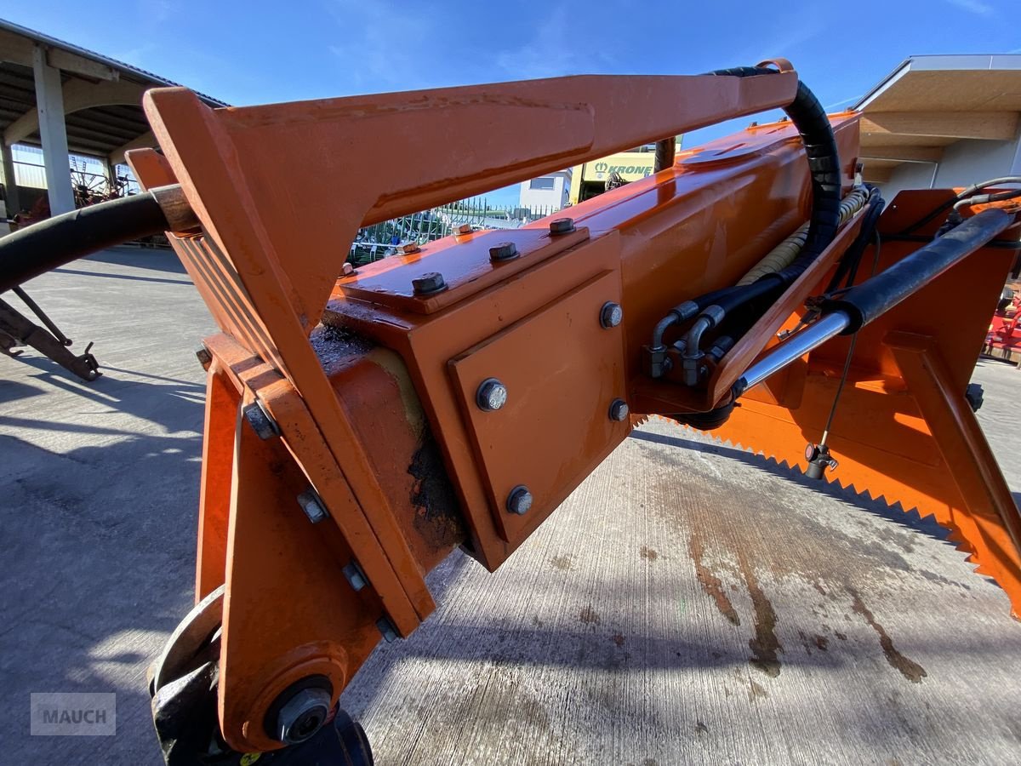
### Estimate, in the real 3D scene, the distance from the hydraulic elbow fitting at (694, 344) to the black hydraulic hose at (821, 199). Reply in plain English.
roughly 476 millimeters

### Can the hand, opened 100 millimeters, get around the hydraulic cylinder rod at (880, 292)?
Yep.

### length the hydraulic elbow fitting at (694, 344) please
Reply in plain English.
Around 128 millimeters long.

